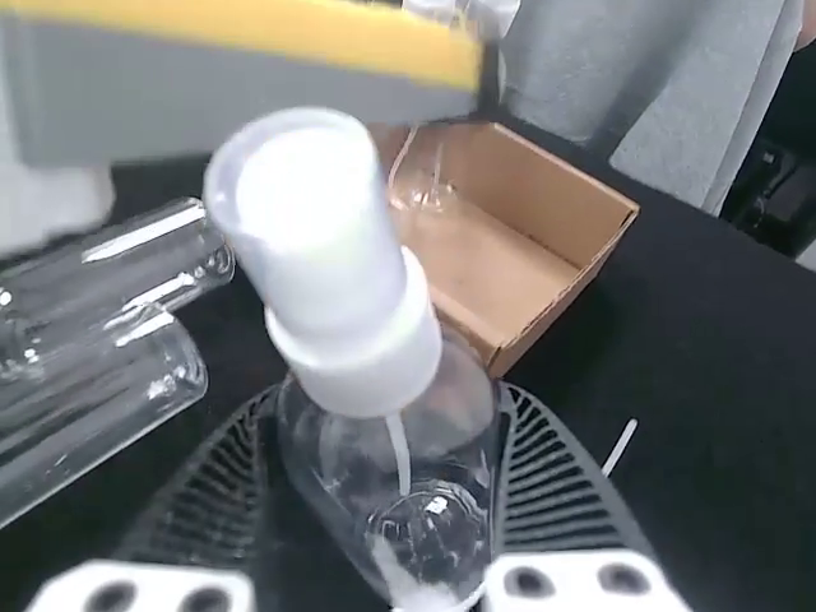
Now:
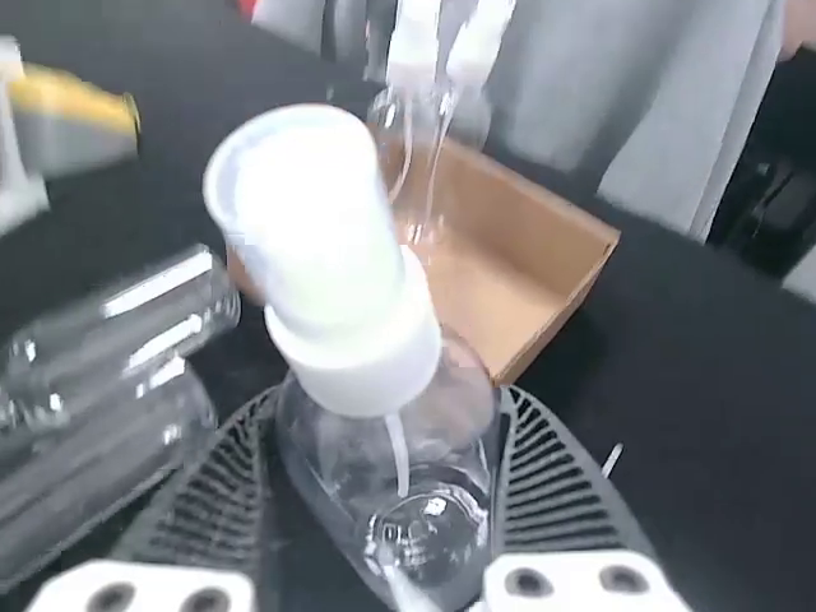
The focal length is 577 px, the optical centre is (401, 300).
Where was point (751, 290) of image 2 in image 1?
[770, 270]
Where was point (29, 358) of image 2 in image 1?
[2, 306]
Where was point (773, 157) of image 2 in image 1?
[778, 149]
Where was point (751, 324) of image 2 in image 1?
[770, 304]
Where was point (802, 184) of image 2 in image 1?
[807, 177]
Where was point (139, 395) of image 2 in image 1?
[121, 344]
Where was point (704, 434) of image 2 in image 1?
[723, 414]
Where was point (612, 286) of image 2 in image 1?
[628, 259]
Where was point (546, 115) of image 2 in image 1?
[555, 91]
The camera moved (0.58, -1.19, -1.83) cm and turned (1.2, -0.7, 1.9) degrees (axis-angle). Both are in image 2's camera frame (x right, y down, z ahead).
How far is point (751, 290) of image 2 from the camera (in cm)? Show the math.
Same point in image 1: (770, 270)
Lens distortion: small
Without the rotation = (770, 270) rotated by (-1.2, 0.7, -1.9) degrees = (779, 270)
Shift in x = 779 - 751 = 28 px
Pixels from centre = 779 - 401 = 378 px
Depth = (focal length * move right - pixels from centre * move ahead) / shift = (577 * 0.58 - 378 * (-1.83)) / 28 = (334.66 - (-691.74)) / 28 = 1026.4 / 28 = 36.7 cm
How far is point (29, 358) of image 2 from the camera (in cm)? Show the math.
Same point in image 1: (2, 306)
Lens distortion: small
Without the rotation = (2, 306) rotated by (-1.2, 0.7, -1.9) degrees = (13, 331)
Shift in y = 331 - 358 = -27 px
Pixels from centre = 331 - 300 = 31 px
Depth = (focal length * move down - pixels from centre * move ahead) / shift = (577 * (-1.19) - 31 * (-1.83)) / (-27) = (-686.63 - (-56.73)) / (-27) = -629.9 / (-27) = 23.3 cm
